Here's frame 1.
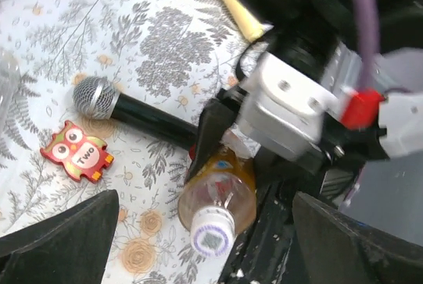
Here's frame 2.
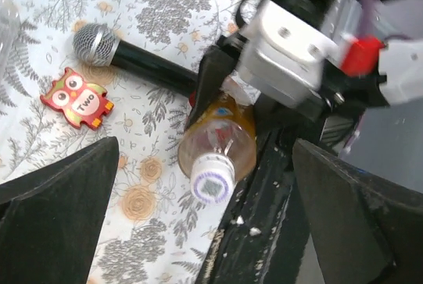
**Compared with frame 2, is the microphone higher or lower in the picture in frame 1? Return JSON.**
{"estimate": "lower"}

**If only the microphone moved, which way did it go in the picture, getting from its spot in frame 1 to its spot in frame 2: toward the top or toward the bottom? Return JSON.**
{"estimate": "toward the top"}

